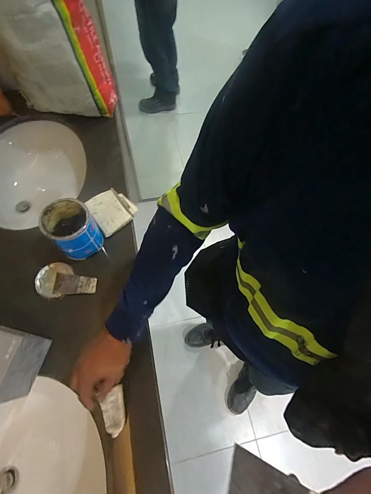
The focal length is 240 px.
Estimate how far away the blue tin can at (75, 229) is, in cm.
59.9
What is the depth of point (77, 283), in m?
0.605
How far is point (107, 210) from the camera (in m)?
0.682
